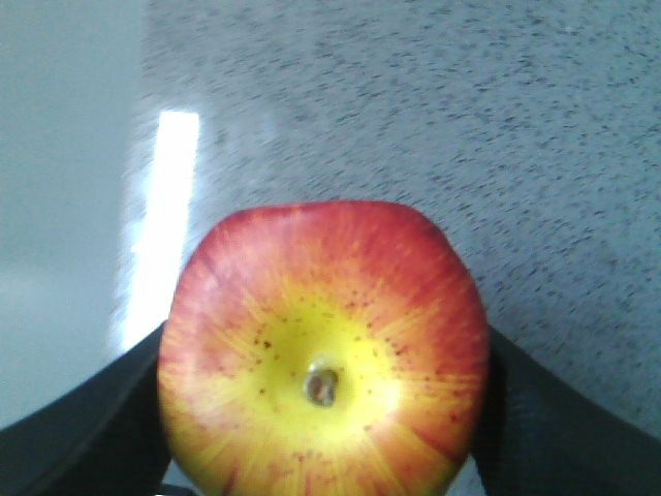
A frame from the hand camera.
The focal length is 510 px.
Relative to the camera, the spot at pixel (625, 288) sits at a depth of 24.5 cm.
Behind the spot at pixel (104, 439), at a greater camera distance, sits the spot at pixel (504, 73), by 18.8 cm.
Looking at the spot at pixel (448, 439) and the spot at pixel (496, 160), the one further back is the spot at pixel (496, 160).
